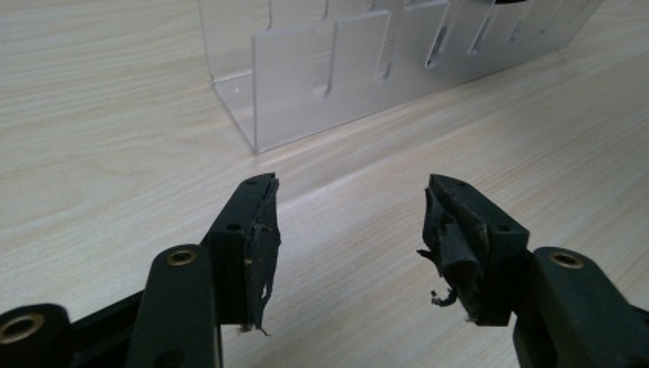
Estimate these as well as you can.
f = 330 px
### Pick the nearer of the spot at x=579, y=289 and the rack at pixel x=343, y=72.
spot at x=579, y=289

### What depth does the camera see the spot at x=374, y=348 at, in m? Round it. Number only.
0.14

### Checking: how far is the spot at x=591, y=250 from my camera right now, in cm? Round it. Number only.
18

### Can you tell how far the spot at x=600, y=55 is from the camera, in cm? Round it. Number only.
31

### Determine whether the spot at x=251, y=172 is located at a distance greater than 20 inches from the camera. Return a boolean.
false

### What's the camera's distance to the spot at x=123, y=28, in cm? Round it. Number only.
23

